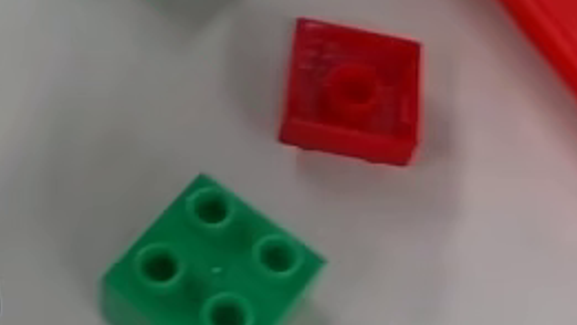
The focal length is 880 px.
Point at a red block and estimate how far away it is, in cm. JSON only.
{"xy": [354, 78], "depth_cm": 21.6}
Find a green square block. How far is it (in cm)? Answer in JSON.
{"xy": [204, 292], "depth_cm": 17.4}
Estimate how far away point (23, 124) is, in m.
0.206
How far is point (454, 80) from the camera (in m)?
0.227
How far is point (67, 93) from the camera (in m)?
0.212
